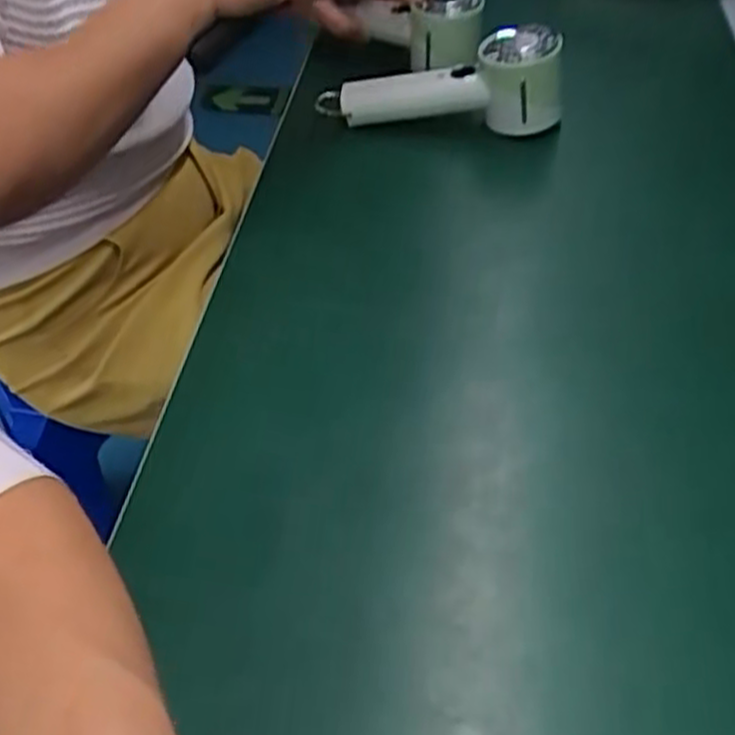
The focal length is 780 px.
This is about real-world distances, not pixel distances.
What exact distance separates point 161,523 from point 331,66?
41.6 centimetres

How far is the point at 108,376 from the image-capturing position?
29.53 inches

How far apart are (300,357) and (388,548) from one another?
159 millimetres

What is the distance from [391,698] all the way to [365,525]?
0.291ft

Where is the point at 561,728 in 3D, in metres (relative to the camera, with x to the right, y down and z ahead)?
(0.081, 0.151, 0.328)

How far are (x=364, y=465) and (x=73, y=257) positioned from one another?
0.419 meters

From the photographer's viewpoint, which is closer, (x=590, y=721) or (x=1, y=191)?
(x=590, y=721)

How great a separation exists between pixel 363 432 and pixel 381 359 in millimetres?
59

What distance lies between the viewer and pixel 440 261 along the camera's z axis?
0.538 metres

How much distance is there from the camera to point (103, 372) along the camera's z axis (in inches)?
29.47

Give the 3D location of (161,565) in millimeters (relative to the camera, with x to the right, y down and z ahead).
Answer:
(-98, 94, 373)

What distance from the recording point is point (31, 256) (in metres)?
0.718

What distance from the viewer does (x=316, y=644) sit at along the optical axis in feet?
1.156

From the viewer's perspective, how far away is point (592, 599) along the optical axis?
0.368 m

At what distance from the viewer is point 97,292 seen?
0.737 meters

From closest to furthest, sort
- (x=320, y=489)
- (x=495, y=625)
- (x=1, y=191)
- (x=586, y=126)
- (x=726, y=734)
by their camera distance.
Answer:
(x=726, y=734) < (x=495, y=625) < (x=320, y=489) < (x=1, y=191) < (x=586, y=126)

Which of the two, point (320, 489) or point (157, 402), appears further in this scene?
point (157, 402)

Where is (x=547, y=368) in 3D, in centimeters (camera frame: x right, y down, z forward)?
(10.5, 0.1, 45.5)

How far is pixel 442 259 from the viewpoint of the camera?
538 mm

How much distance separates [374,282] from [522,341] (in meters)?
0.122

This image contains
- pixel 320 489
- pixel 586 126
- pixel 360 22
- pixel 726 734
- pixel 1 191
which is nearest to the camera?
pixel 726 734

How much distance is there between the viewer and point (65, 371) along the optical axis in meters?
0.749
